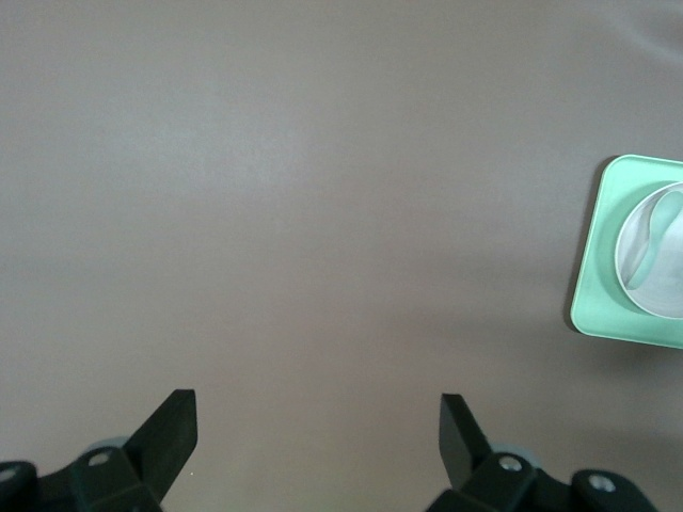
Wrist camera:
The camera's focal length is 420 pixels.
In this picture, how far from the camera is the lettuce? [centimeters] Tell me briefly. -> I can't spot any lettuce.
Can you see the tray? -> Yes
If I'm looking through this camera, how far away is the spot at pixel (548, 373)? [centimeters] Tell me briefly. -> Somewhere near 62.9 cm.
